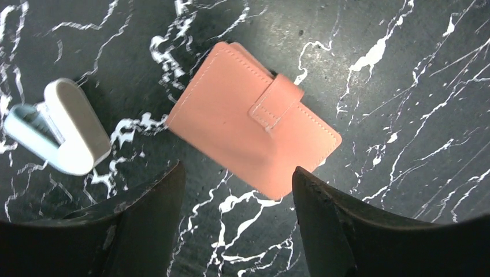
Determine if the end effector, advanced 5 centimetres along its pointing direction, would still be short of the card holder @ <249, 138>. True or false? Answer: false
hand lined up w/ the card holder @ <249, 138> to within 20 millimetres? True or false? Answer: true
